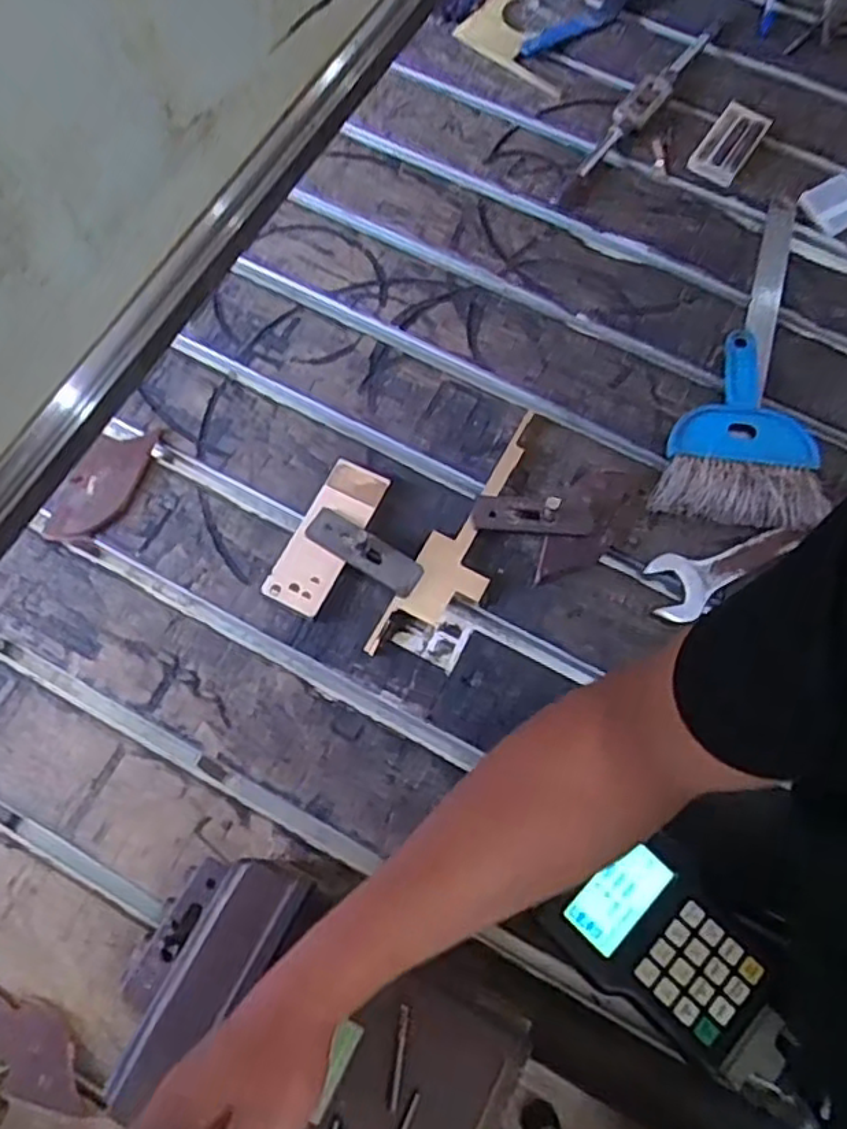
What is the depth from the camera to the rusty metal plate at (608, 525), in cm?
64.2
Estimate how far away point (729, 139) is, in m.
0.808
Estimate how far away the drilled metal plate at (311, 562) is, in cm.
63.5
